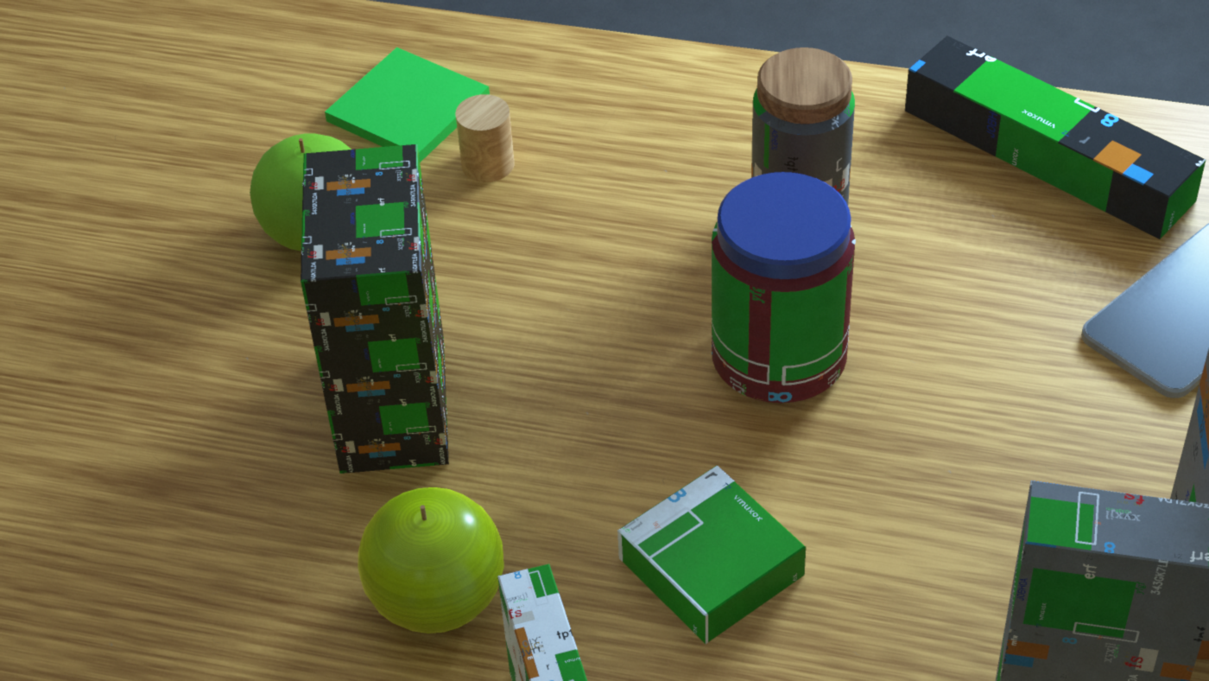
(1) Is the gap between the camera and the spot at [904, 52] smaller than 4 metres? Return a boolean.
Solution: True
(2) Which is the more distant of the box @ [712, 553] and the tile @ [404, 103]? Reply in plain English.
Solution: Between the box @ [712, 553] and the tile @ [404, 103], the one lying at greater depth is the tile.
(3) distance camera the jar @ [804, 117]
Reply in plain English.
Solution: The range from the camera to the jar @ [804, 117] is 1.27 metres.
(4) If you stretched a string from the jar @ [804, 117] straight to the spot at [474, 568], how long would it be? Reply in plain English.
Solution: The jar @ [804, 117] and the spot at [474, 568] are 0.35 metres apart.
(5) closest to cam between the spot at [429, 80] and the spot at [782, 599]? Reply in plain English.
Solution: Of the spot at [429, 80] and the spot at [782, 599], the shallower in depth is the spot at [782, 599].
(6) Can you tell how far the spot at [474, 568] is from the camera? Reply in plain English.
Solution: Along the camera's viewing axis, the spot at [474, 568] is 1.12 metres out.
